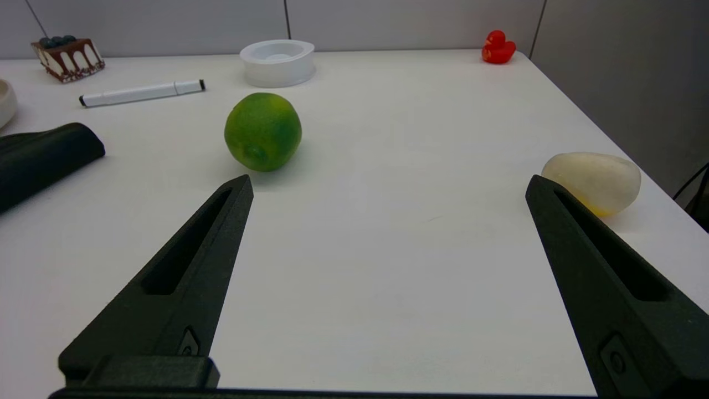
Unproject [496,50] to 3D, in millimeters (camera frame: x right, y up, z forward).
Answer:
(224, 240, 564)

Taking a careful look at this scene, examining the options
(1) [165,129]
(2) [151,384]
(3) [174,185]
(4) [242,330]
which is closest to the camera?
(2) [151,384]

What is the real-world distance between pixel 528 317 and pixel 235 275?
0.219 metres

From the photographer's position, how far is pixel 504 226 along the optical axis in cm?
30.8

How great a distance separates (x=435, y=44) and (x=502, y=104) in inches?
8.92

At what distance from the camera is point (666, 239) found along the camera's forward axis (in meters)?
0.294

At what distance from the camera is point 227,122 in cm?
34.2

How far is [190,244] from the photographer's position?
3.82 inches

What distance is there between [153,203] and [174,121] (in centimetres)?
16.5

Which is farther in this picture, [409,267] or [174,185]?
[174,185]

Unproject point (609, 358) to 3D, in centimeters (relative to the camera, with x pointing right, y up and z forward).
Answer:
(5.9, -3.7, 8.3)

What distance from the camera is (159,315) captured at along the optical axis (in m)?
0.075

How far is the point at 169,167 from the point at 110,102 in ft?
0.708

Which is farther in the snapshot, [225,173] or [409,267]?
[225,173]

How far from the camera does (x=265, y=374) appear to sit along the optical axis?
23.0 cm

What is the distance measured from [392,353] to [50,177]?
1.266 ft

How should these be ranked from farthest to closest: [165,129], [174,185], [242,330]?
[165,129] → [174,185] → [242,330]

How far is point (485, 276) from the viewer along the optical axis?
10.74 inches

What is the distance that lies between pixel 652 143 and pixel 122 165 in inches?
38.60

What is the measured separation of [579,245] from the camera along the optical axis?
94 millimetres

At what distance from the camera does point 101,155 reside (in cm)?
40.6

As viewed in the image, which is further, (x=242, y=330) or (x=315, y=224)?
(x=315, y=224)

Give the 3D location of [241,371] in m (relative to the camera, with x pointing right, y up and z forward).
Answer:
(-0.074, -0.110, 0.232)
